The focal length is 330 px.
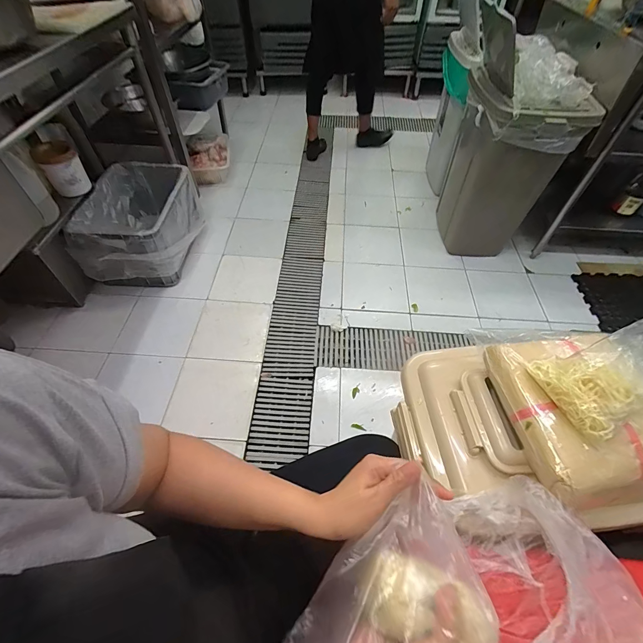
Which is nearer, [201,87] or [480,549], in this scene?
[480,549]

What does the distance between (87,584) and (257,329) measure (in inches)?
48.63

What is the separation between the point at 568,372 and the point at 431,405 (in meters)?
0.212

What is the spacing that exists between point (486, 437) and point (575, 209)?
165.5cm

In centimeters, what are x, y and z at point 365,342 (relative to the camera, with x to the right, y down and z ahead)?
(18.5, 8.8, 139.8)

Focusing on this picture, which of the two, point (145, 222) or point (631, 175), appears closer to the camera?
point (631, 175)

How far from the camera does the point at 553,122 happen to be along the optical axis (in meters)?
1.128

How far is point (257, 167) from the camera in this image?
2164 mm

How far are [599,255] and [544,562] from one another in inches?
74.07

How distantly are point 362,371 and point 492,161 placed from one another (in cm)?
101.9

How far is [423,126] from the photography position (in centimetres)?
246.4

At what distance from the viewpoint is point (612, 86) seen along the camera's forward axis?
118.5 cm

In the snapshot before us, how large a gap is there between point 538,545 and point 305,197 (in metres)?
1.959

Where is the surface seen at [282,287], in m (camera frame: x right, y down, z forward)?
(-0.188, -0.164, 1.583)

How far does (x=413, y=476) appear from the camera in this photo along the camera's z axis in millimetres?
356

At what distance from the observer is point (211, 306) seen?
1.512 m

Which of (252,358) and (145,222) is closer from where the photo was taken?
(252,358)

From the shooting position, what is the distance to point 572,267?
5.550 ft

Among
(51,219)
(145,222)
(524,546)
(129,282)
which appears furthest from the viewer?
(145,222)

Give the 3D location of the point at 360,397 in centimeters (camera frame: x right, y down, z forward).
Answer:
(14.4, 28.3, 123.1)

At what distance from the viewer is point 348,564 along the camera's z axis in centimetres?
33.4

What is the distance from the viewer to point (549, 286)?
5.324ft

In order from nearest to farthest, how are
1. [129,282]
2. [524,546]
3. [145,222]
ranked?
[524,546], [129,282], [145,222]
